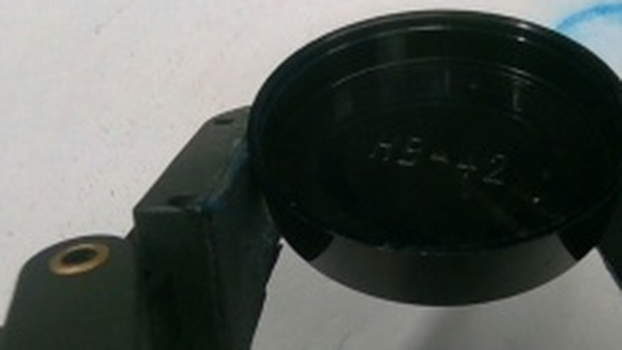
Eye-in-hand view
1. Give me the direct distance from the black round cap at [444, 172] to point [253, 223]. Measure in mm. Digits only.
33
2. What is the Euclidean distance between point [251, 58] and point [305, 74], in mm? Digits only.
82
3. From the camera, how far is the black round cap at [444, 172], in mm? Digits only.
99
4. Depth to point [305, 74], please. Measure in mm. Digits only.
107
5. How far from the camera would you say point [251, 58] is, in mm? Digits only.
185
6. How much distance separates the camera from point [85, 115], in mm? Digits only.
191
